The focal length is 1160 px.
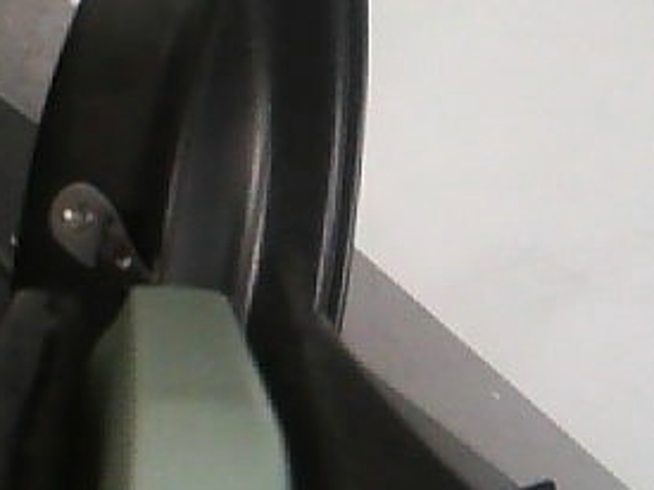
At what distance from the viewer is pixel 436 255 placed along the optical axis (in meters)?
0.750

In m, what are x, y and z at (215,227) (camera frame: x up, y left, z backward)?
(0.004, 0.024, -0.254)

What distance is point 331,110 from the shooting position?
0.281 m

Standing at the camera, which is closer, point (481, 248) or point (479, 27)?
point (479, 27)

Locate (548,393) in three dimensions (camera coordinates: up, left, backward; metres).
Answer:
(-0.108, -0.161, -0.913)

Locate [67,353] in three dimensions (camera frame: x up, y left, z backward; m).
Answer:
(-0.010, 0.024, -0.110)

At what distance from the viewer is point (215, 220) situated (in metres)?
0.253

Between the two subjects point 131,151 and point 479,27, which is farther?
point 479,27

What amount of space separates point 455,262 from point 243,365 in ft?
2.173

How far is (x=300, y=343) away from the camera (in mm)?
111

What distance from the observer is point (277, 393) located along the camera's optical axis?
111mm

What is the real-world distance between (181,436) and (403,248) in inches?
25.64

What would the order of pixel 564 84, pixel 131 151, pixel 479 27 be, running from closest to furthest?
pixel 131 151 → pixel 479 27 → pixel 564 84

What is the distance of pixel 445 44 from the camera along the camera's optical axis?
600 mm

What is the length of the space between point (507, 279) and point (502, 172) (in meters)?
0.112

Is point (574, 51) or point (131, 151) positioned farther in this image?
point (574, 51)

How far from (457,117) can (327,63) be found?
0.379 m

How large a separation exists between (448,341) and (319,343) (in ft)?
2.368

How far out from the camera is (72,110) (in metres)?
0.153

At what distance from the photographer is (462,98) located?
63.5 centimetres

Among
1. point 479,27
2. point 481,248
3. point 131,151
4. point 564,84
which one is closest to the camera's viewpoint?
point 131,151

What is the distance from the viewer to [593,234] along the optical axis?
755 mm

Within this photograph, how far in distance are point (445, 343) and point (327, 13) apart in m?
0.573
